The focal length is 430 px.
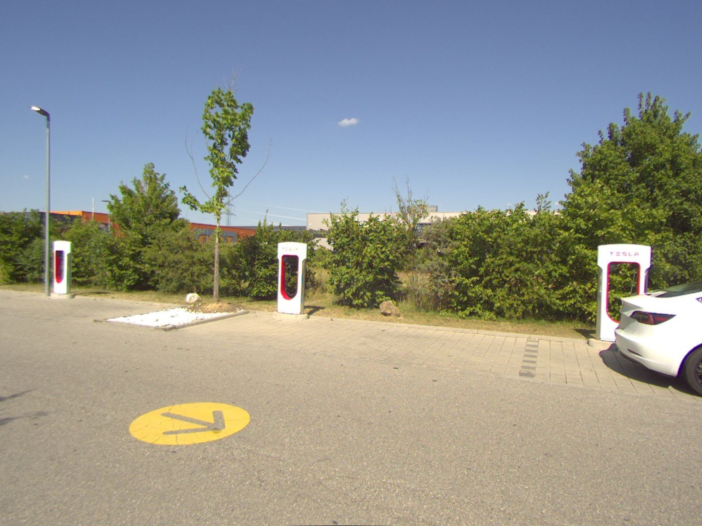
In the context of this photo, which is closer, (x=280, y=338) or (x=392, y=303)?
(x=280, y=338)

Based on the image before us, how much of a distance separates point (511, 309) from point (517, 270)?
1.46 meters

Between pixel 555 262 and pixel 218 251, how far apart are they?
1012 cm

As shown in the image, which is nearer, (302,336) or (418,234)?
(302,336)

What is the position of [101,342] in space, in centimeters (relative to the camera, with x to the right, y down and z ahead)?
(-418, 128, 714)

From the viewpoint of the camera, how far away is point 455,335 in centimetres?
854

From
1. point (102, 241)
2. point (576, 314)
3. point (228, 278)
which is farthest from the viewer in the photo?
point (102, 241)

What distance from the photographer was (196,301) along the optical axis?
12157mm

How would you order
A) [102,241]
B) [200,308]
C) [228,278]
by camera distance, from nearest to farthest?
1. [200,308]
2. [228,278]
3. [102,241]

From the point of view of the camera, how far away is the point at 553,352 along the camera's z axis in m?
7.33

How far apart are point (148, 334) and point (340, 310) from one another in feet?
15.4

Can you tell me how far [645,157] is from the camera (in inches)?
454

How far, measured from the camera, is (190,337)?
785 cm

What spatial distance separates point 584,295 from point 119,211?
20.0 meters

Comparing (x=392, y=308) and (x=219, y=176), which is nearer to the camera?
(x=392, y=308)

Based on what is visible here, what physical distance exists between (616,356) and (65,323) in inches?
415

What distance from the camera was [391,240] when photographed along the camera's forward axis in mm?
12179

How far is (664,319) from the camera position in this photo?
559 centimetres

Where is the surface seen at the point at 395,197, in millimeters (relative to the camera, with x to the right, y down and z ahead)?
(1241, -1800, 12302)

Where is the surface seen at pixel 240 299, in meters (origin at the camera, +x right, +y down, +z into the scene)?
(-3.39, 1.07, 13.12)

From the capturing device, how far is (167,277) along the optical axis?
16158 millimetres

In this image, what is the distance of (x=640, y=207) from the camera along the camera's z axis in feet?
37.2

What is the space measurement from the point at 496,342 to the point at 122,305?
10.0 metres
